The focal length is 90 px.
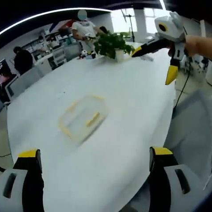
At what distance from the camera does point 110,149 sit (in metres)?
0.28

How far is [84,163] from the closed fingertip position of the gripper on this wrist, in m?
0.20

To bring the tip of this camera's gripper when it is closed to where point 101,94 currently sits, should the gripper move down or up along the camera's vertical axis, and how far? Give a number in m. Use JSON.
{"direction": "up", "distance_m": 0.109}

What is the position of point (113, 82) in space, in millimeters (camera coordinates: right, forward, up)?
(48, 547, 138)

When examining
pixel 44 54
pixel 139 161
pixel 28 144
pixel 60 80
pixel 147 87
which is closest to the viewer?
pixel 139 161

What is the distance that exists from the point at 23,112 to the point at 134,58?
1079 millimetres

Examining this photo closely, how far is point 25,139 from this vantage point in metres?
0.32

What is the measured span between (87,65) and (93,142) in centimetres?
74.5

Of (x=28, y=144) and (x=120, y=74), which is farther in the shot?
(x=120, y=74)

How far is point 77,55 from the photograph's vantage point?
8.688 feet

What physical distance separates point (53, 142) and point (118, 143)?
0.25m

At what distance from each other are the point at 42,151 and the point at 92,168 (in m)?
0.22

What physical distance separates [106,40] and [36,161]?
0.85 m

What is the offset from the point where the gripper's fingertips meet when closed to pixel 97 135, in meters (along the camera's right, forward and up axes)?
(-0.011, 0.202, -0.056)

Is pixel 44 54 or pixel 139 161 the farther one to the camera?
pixel 44 54

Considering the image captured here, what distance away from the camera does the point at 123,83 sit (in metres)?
0.53

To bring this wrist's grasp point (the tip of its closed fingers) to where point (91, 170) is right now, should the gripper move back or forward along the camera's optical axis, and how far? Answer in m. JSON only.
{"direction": "forward", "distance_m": 0.116}

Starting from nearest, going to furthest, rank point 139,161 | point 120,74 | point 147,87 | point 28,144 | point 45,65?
point 139,161 → point 28,144 → point 147,87 → point 120,74 → point 45,65

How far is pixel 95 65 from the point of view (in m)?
0.79

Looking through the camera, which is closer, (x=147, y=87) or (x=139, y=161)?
(x=139, y=161)

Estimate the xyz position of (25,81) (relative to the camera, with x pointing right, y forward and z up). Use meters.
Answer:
(-0.879, 0.728, 0.280)

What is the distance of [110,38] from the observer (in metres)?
0.65

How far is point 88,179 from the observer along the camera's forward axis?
0.21 metres

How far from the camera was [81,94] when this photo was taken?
505 millimetres

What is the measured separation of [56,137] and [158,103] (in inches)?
18.74

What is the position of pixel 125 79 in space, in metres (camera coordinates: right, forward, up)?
(0.123, 0.564, 0.166)

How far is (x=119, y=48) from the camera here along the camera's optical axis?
709 millimetres
